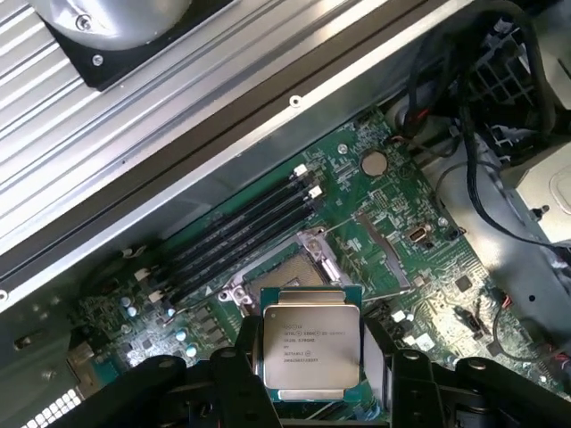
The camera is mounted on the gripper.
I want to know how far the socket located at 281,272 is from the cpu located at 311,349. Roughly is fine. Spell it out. fifteen centimetres
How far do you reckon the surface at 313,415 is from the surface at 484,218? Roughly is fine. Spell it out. twenty centimetres
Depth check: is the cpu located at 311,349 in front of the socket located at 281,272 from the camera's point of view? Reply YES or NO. YES
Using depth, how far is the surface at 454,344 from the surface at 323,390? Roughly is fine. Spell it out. twenty centimetres
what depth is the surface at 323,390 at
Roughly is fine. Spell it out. fourteen centimetres
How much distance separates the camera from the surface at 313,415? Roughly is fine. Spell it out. twenty-eight centimetres
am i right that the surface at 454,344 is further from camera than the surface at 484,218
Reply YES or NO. YES
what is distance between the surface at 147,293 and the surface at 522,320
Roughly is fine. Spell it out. thirty-two centimetres
